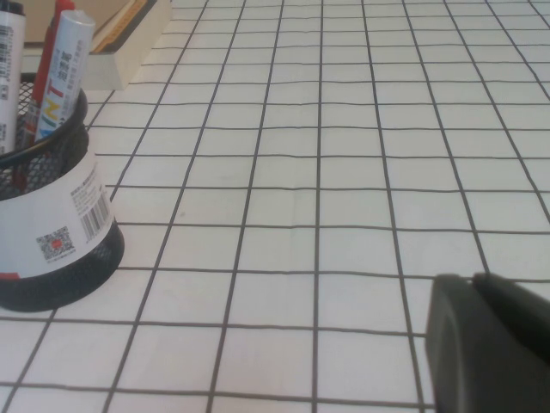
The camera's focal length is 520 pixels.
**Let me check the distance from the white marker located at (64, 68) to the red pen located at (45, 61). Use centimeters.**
2.5 cm

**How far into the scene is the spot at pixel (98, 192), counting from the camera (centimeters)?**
28.2 cm

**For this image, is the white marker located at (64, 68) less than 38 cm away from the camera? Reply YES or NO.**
YES

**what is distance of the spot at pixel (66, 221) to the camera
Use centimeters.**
25.8 cm

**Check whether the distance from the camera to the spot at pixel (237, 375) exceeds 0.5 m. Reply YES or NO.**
NO

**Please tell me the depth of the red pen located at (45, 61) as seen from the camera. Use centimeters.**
25.7 cm

